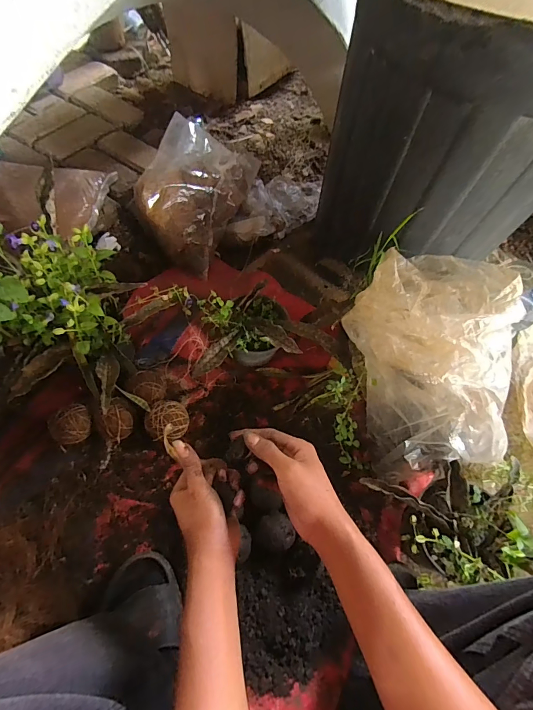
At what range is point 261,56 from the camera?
1.15 meters

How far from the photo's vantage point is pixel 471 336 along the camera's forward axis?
0.49 metres

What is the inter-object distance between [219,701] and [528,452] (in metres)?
0.69

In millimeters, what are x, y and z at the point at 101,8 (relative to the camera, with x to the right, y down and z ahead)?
(-233, -487, 507)

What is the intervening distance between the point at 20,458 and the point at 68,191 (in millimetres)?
567

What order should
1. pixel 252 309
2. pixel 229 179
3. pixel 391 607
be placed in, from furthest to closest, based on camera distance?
pixel 229 179, pixel 252 309, pixel 391 607

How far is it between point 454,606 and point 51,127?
135.5 centimetres

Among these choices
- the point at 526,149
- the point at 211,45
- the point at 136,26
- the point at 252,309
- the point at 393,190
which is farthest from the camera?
the point at 136,26

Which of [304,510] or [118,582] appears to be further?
[118,582]

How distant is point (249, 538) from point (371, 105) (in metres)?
0.69

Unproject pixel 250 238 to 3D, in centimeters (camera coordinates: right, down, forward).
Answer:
(-3.9, -28.7, 90.0)

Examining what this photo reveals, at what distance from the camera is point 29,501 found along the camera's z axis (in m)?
0.59

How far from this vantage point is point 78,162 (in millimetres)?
948

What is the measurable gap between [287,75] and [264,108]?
0.26m

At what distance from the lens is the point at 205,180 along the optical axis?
0.81 meters

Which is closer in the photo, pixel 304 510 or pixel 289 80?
pixel 304 510

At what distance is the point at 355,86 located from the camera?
572 mm

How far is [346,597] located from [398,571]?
318 mm

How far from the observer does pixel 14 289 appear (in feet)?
1.70

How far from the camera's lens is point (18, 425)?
67.2 cm

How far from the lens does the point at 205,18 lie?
1041 millimetres

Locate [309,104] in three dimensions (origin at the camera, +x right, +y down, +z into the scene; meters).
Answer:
(0.151, -0.879, 1.290)

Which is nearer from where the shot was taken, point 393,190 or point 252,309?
point 393,190
